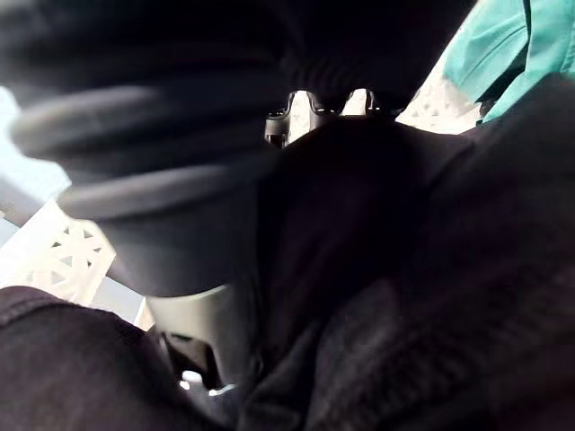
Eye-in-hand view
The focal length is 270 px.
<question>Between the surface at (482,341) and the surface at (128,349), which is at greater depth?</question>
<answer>For the surface at (482,341) versus the surface at (128,349), the deeper object is the surface at (128,349).</answer>
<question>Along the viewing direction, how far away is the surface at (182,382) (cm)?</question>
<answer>The picture puts the surface at (182,382) at a depth of 7.5 cm.</answer>
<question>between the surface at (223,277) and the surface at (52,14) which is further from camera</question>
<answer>Between the surface at (52,14) and the surface at (223,277), the one that lies farther from the camera is the surface at (223,277).</answer>
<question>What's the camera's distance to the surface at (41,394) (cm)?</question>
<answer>The camera sees the surface at (41,394) at a depth of 5.7 cm.</answer>
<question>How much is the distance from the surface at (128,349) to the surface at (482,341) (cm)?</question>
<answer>The Euclidean distance from the surface at (128,349) to the surface at (482,341) measures 8.6 cm.</answer>
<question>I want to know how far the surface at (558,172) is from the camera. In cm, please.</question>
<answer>Measured from the camera, the surface at (558,172) is 7.1 cm away.</answer>
